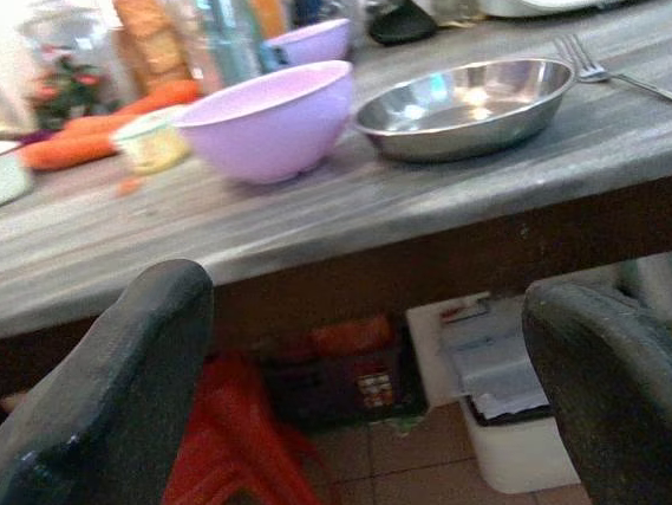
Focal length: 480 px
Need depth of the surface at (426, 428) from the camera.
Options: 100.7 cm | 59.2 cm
100.7 cm
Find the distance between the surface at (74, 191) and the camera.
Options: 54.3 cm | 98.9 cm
54.3 cm
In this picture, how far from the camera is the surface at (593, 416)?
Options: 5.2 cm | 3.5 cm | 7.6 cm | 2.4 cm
7.6 cm
